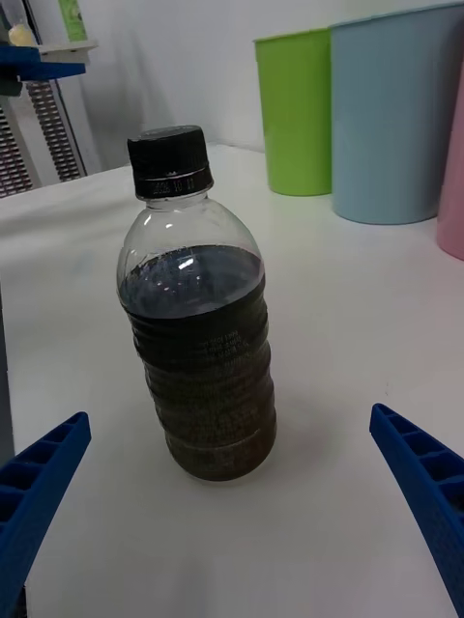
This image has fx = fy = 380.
In this photo, does the spot at pixel (36,349) lie less than 0.2 m from the point the shot was taken from? Return a boolean. Answer: False
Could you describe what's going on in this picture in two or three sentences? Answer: A clear plastic bottle of very dark liquid with a black cap stands on a white surface, between two blue gripper fingers. Behind it are green, light blue and pink containers, partly cut off by the edge of the view. A blue object and some dark grilles can be seen at the upper left.
Judge whether the bottle at (199,328) lies more than 0.07 m away from the camera. Return a boolean. Answer: True
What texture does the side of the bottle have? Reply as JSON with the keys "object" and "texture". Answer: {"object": "bottle", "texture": "horizontal ridges"}
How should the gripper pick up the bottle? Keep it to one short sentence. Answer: Close the fingers gently around the middle of its body and keep it upright.
camera to the spot at pixel (137,178) distance pls
(Unit: m) Answer: 0.146 m
Please report the distance between the lens and the spot at pixel (356,419). (Unit: m) Answer: 0.246 m
